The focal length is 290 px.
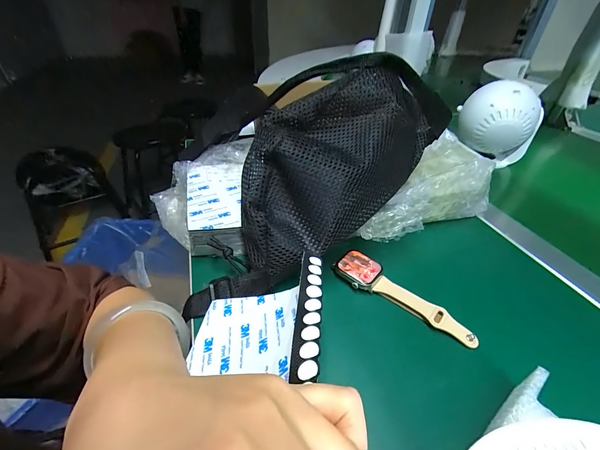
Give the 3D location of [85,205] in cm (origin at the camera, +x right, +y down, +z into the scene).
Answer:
(-103.0, -9.4, 139.8)

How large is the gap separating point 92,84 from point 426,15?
47.15 inches

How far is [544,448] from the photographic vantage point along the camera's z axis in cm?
8.5

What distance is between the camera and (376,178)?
0.858ft

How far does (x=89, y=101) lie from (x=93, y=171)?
1.066 ft

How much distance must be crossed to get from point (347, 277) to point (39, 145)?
1529 millimetres

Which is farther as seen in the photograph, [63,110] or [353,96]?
[63,110]

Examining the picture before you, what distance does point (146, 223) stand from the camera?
1.059m

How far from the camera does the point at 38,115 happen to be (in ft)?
3.855

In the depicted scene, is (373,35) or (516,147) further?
(373,35)

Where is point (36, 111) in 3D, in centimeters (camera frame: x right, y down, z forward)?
(-105.6, -45.6, 116.6)

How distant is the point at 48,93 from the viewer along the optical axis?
1130mm

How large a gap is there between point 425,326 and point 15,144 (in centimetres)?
164.5

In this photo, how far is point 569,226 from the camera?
2.416 feet

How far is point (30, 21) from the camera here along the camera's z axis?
1.001 metres

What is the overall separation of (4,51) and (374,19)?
133.5 centimetres

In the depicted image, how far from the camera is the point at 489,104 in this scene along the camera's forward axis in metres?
0.435

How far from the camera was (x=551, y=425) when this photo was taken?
0.282ft

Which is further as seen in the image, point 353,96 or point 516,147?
point 516,147

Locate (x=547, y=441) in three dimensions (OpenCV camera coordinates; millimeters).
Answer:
(73, 64, 85)

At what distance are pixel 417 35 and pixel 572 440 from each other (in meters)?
0.509

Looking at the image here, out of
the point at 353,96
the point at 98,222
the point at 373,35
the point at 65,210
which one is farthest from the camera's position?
the point at 65,210

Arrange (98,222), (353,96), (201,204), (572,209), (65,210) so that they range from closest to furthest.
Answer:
(353,96), (201,204), (572,209), (98,222), (65,210)
